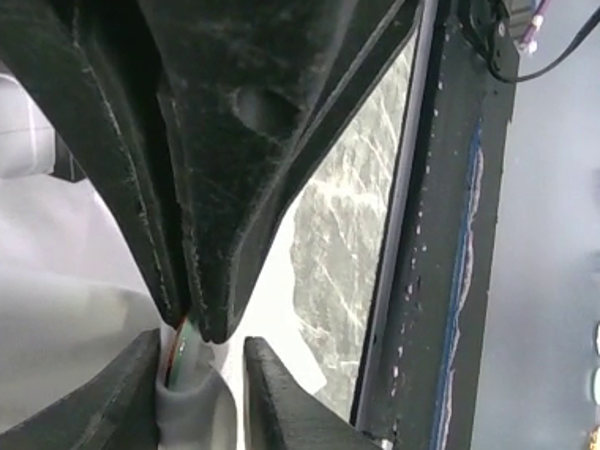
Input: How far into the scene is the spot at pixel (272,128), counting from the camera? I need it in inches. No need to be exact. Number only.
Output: 3
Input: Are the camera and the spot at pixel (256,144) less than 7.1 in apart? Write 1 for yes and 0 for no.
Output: 1
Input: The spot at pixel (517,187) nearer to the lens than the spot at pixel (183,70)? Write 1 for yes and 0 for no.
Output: 0
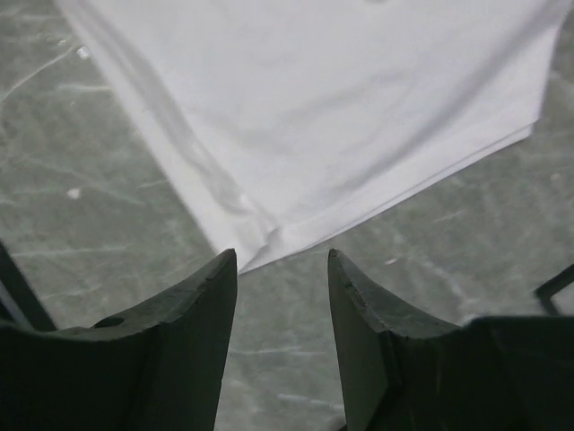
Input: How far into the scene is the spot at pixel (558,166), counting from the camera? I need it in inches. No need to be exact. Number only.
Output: 11
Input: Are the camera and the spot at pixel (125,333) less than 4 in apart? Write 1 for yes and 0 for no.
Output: 1
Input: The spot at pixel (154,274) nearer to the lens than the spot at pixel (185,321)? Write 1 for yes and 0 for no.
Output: 0
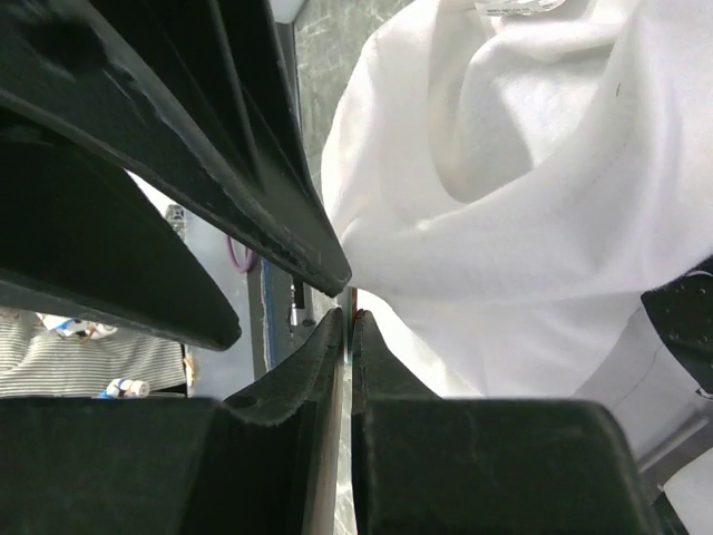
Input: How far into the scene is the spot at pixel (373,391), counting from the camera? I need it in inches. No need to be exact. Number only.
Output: 3
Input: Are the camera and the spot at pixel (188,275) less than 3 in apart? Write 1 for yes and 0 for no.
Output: 0
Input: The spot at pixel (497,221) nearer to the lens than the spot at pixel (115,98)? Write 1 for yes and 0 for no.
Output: 0
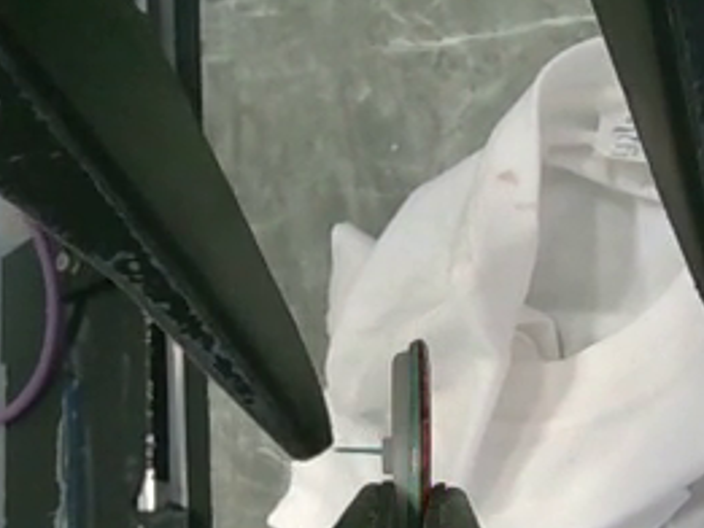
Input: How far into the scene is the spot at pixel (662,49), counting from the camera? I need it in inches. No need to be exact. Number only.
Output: 4
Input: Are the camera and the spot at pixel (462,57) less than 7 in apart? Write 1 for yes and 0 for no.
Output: 0
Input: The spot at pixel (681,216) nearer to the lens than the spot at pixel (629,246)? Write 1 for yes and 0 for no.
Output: 1
